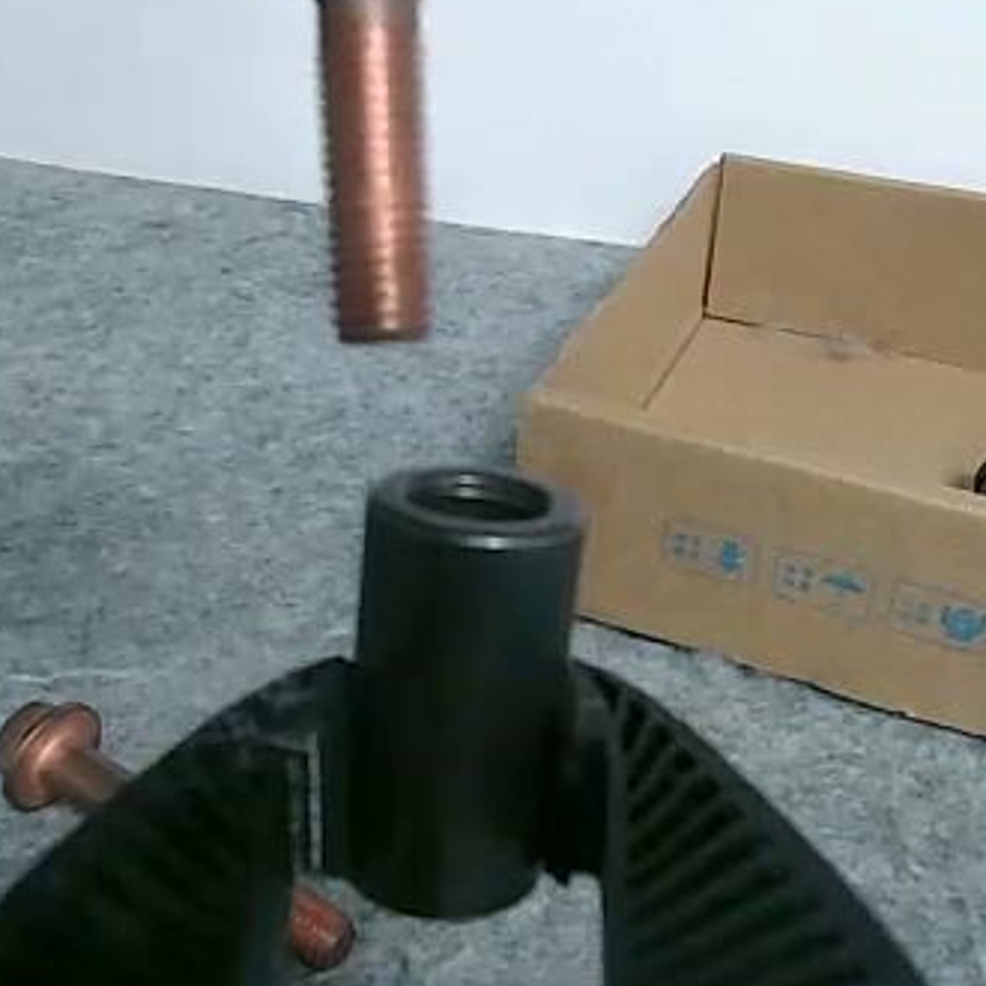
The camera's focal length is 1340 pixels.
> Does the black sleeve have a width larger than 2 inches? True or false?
false
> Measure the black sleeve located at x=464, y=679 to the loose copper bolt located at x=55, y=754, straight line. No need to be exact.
6 inches
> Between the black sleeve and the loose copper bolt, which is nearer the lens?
the black sleeve
